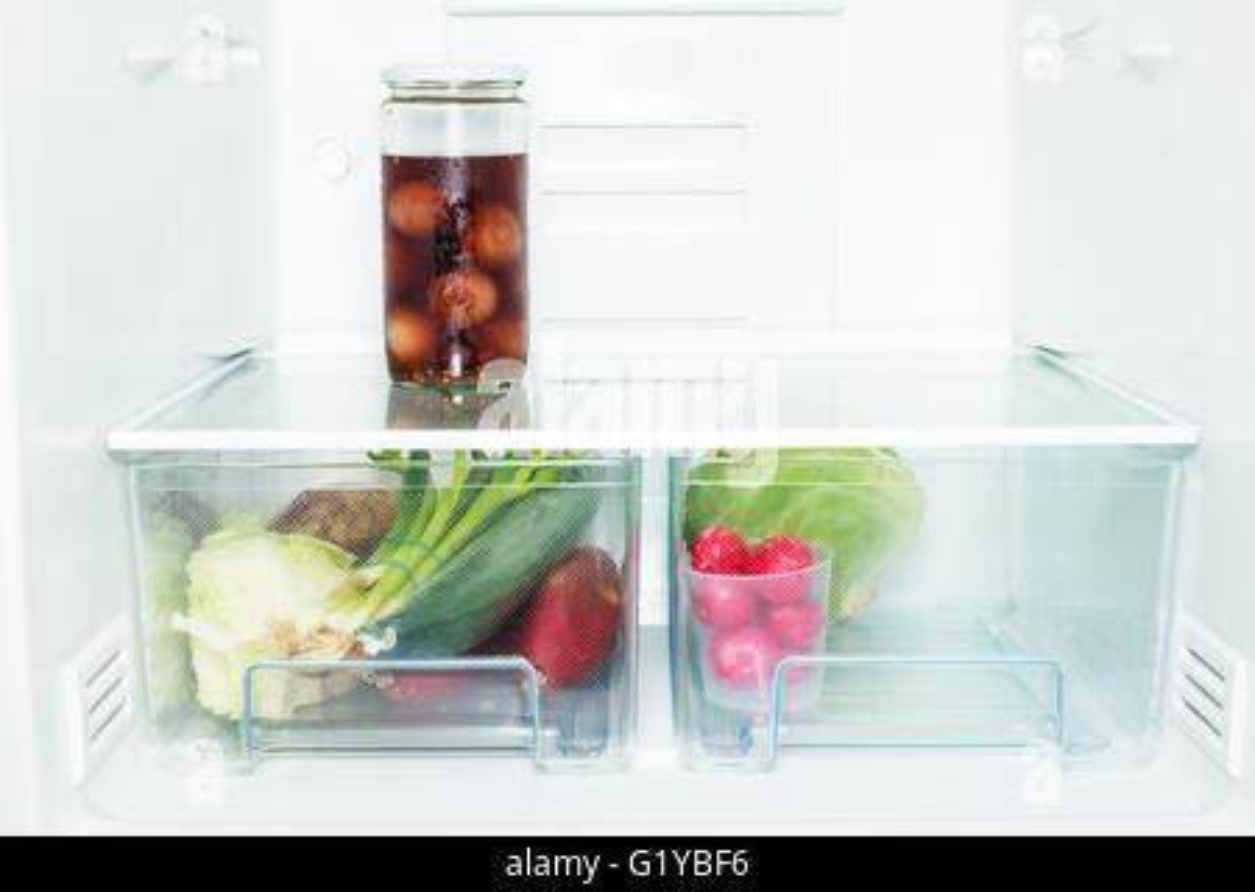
In reality, the glass cup of radishes is 0.07 metres wide.
In reality, the glass jar is 0.08 metres wide.
The span of the jar lid along its longest direction is 0.08 metres.
The true length of the glass shelf, not its pixel size, is 0.56 metres.
The cucumber has a depth from the camera of 1.22 metres.
